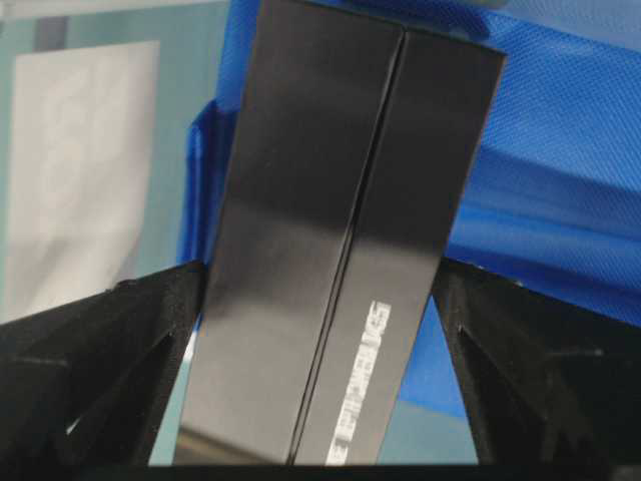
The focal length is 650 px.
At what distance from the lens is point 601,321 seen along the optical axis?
103mm

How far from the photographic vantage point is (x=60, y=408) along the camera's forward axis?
3.67 inches

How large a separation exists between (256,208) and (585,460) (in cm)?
8.8

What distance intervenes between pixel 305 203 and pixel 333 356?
1.53 inches

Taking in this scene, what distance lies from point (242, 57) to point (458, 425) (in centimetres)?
16.9

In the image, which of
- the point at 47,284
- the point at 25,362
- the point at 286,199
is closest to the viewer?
the point at 25,362

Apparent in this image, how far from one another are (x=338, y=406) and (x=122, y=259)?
0.086m

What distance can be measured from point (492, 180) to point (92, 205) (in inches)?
5.17

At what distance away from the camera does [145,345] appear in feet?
0.425

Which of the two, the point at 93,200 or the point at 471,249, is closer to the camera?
the point at 93,200

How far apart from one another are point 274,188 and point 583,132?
11.9 centimetres

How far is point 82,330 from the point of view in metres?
0.104

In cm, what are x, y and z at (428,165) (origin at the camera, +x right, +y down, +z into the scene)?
(2.4, -1.8, 13.9)

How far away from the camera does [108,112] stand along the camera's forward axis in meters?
0.167

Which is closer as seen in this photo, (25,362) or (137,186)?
(25,362)

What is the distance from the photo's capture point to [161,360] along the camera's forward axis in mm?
138

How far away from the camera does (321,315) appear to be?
15.5cm

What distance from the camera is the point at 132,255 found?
0.694 feet

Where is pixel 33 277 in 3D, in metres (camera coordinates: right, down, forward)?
(-0.070, 0.007, 0.160)

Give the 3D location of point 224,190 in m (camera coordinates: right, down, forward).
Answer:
(-0.021, -0.013, 0.150)

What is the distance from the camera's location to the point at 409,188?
0.141 m

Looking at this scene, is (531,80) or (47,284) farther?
(531,80)

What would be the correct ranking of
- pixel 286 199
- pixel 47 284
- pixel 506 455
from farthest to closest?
1. pixel 47 284
2. pixel 286 199
3. pixel 506 455
